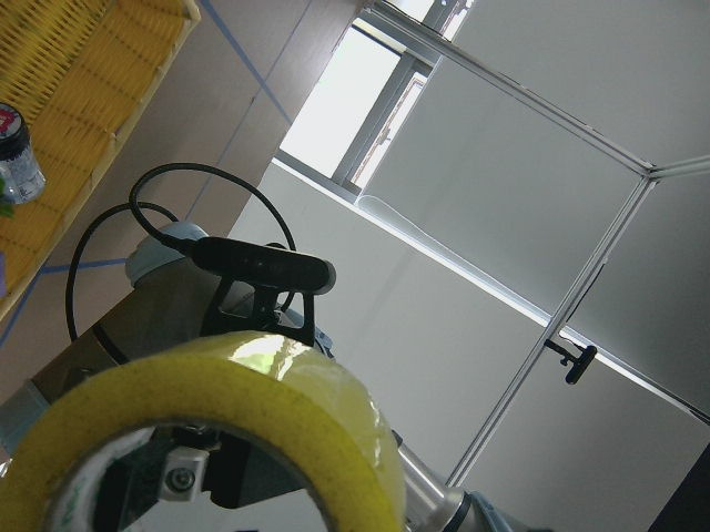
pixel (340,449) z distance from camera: 0.14m
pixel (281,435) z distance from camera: 0.14m
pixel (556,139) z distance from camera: 1.61m
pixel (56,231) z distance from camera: 0.47m
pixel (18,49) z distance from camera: 0.42m
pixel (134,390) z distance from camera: 0.15m
